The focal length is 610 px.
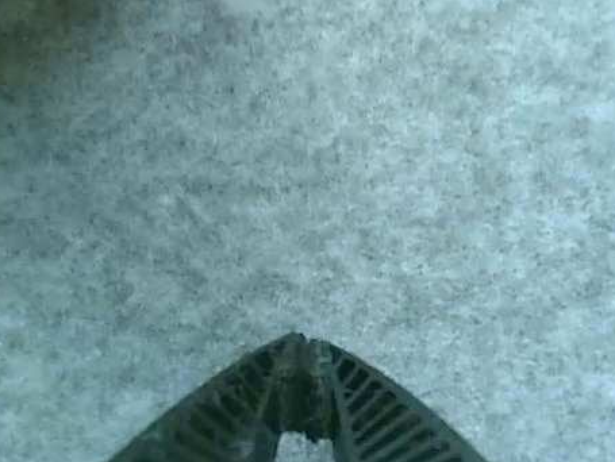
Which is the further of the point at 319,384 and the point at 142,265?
the point at 142,265

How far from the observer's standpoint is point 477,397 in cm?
13.2

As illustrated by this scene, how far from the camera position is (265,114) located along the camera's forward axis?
14.9 centimetres

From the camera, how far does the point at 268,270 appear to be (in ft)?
0.465

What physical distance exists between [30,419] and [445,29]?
5.24 inches

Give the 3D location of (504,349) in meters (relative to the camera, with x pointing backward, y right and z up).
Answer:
(-0.133, 0.044, -0.026)

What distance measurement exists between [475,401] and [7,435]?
0.343 feet

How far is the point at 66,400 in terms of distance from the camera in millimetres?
141

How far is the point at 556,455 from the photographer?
12.8 cm

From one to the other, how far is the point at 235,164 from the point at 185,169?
12 mm

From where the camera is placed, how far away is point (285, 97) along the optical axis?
0.149 m

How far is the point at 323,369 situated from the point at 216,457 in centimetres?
2.9

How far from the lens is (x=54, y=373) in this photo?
14.3 cm

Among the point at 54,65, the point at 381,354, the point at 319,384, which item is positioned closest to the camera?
the point at 319,384

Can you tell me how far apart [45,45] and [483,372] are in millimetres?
132

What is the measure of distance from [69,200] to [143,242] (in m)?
0.021

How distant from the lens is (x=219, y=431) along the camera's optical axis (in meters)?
0.098

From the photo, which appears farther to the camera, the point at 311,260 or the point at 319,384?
the point at 311,260

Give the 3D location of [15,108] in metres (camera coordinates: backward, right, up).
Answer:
(-0.155, -0.071, 0.030)

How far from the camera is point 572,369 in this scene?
13.1 centimetres

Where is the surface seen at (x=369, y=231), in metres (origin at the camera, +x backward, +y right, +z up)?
(-0.141, 0.014, 0.000)

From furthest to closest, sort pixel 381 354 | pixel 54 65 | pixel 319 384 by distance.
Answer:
pixel 54 65 > pixel 381 354 > pixel 319 384

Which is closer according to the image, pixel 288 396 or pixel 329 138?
pixel 288 396
